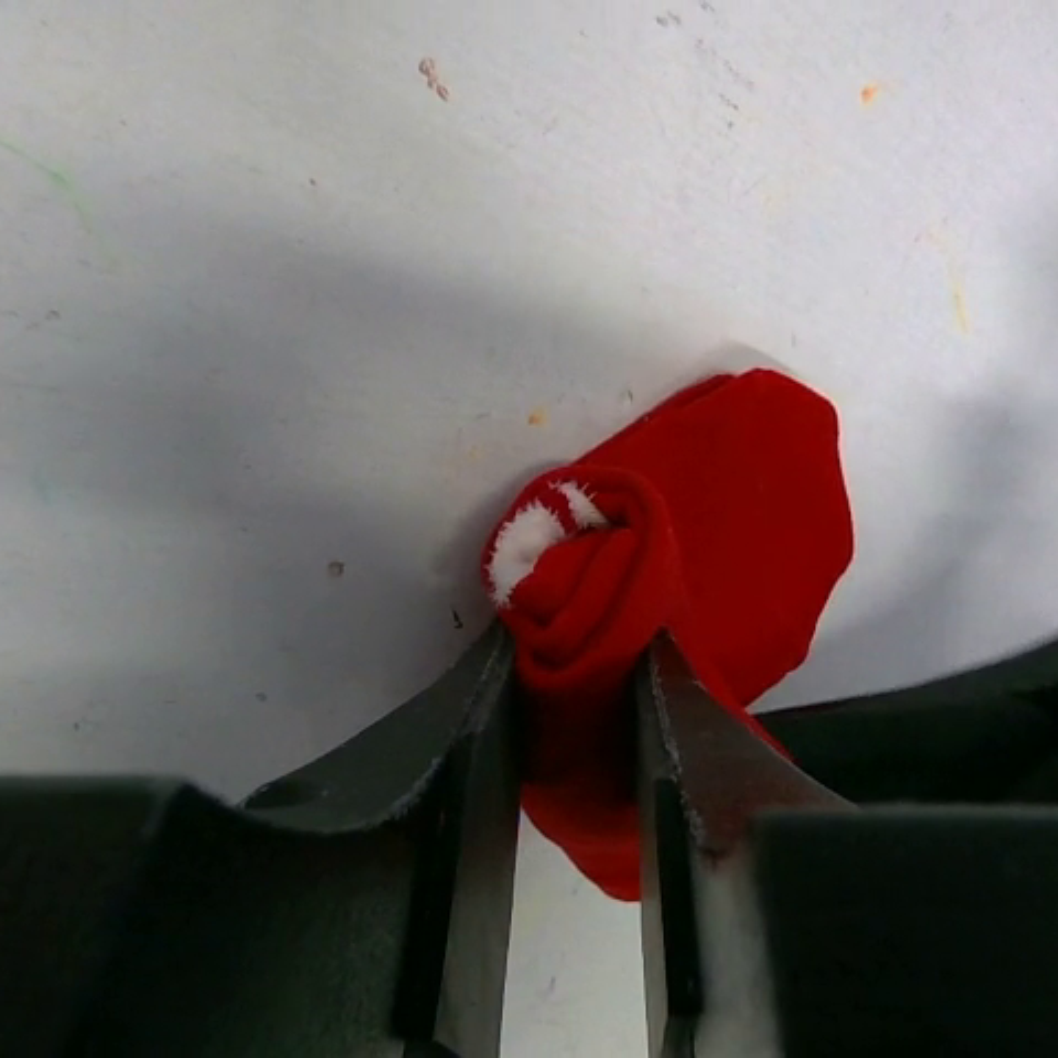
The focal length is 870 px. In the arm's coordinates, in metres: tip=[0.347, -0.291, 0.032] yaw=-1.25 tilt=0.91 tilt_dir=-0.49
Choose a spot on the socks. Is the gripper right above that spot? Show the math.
Socks: pixel (737, 503)
Where the gripper would land: (512, 602)
Offset right in the image ≈ 0.047 m
Offset up in the image ≈ 0.014 m
Image right, in the arm's axes = (cos(yaw), sin(yaw)) = (cos(-1.25), sin(-1.25)) = (0.315, -0.949)
Image up, in the arm's axes = (-sin(yaw), cos(yaw)) = (0.949, 0.315)
Move = offset right × image right + offset up × image up = 0.047 × (0.315, -0.949) + 0.014 × (0.949, 0.315) = (0.028, -0.040) m
Target = tip + move = (0.347, -0.291) + (0.028, -0.040) = (0.375, -0.331) m
Length of the move = √(0.028² + (-0.040)²) = 0.049 m
Lined up (within 0.02 m)? 0.049 ≥ 0.02, so no
